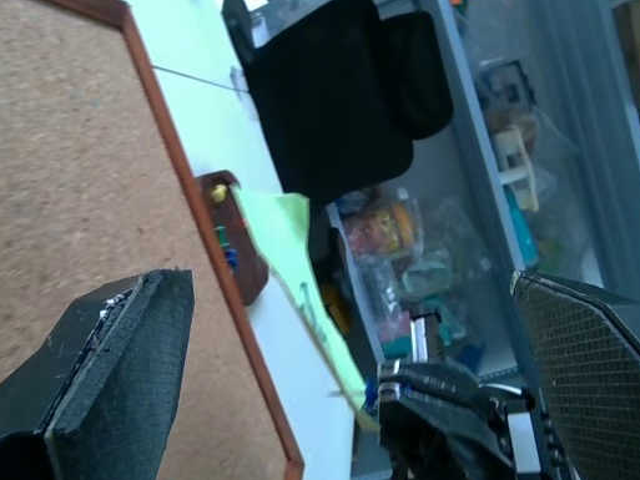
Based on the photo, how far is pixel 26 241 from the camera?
0.146 meters

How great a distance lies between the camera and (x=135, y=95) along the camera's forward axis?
257mm

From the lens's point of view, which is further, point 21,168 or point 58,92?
point 58,92

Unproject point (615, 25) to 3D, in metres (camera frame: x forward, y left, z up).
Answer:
(1.303, -0.766, 0.558)

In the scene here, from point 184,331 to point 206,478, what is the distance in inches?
5.16

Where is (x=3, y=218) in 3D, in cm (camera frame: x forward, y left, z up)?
(14.0, 9.3, 0.6)

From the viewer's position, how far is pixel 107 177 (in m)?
0.203

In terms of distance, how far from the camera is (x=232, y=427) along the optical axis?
0.238 m

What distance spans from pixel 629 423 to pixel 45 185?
17.1cm

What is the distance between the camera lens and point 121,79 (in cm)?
24.9

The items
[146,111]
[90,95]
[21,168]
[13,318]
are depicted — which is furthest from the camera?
[146,111]

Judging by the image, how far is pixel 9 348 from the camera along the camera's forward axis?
5.05 inches

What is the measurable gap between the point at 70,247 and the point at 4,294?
0.116ft

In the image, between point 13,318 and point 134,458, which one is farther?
point 13,318

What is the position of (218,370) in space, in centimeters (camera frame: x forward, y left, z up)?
(24.5, 5.1, -6.6)

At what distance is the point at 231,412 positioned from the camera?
0.795 ft

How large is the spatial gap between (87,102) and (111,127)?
17 millimetres

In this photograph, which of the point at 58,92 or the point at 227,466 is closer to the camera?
the point at 58,92

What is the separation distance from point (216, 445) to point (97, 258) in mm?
101

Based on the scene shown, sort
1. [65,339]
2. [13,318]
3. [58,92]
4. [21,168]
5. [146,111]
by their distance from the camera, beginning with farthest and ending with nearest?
[146,111] → [58,92] → [21,168] → [13,318] → [65,339]

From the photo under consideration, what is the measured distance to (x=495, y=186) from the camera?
135.3 cm

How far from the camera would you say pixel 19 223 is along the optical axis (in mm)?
146
